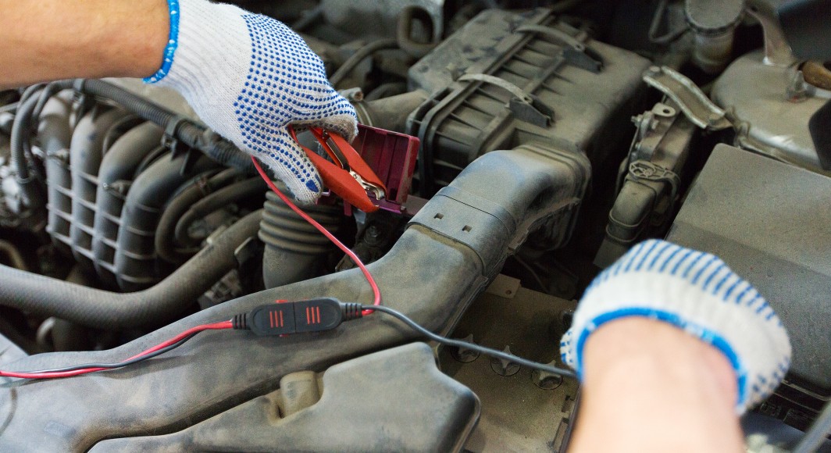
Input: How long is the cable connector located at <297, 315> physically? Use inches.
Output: 3.2 inches
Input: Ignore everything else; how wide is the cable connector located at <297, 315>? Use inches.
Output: 0.8 inches
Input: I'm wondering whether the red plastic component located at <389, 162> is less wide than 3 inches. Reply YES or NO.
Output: YES
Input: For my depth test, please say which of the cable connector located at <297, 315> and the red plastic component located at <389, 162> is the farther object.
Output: the red plastic component
